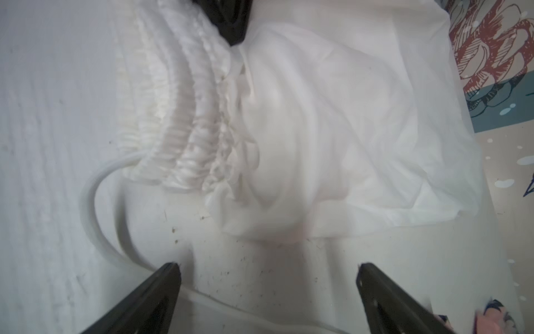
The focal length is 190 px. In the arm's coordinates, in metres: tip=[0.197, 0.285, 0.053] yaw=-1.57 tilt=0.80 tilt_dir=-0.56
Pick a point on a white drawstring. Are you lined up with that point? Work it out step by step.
White drawstring: at (88, 204)
Going straight down, the gripper lands at: (239, 253)
Error right in the image ≈ -0.084 m
Error up in the image ≈ 0.031 m
Image right, in the arm's axes = (cos(yaw), sin(yaw)) = (cos(-1.57), sin(-1.57)) = (0.001, -1.000)
Image up, in the arm's axes = (-sin(yaw), cos(yaw)) = (1.000, 0.001)
Move = error right · image right + error up · image up = -0.084 · (0.001, -1.000) + 0.031 · (1.000, 0.001) = (0.031, 0.084) m
New position = tip + move = (0.197, 0.285) + (0.031, 0.084) = (0.228, 0.369) m
Length of the move = √(0.031² + 0.084²) = 0.090 m
Lined up (within 0.02 m)? 0.090 ≥ 0.02, so no
